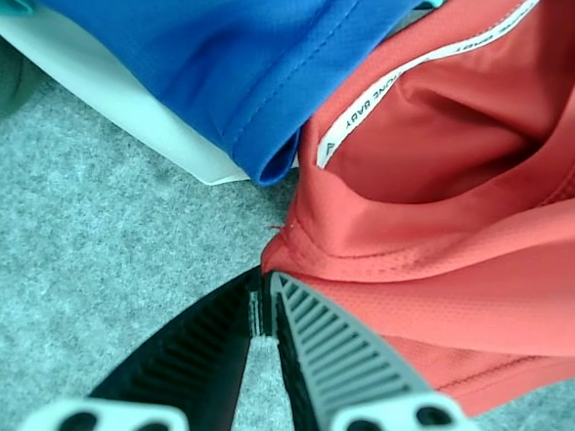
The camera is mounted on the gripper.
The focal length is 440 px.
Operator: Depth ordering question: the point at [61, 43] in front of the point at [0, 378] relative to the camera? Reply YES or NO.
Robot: YES
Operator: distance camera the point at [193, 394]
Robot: 8.4 cm
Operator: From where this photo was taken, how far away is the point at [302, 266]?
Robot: 13.5 cm
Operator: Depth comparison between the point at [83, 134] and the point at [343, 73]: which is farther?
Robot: the point at [83, 134]
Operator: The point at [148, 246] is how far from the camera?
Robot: 15.8 cm
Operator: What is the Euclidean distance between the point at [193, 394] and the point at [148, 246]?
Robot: 8.3 cm
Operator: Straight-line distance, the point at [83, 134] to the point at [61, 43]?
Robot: 3.0 cm
